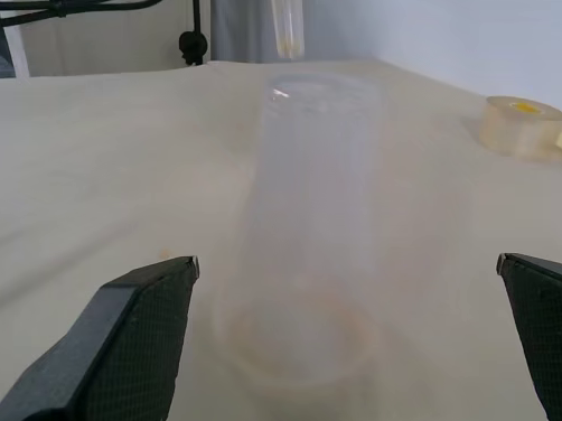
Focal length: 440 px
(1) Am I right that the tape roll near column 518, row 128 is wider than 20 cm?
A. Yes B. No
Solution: B
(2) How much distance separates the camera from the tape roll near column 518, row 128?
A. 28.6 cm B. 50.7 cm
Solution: B
